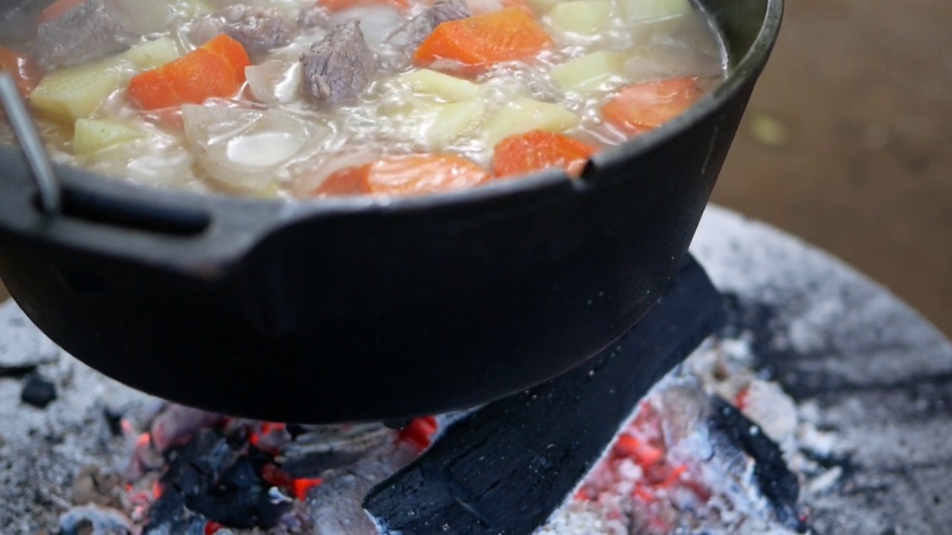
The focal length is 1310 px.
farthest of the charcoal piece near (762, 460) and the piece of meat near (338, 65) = The charcoal piece.
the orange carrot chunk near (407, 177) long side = 4.8 centimeters.
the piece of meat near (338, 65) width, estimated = 2.2 centimeters.
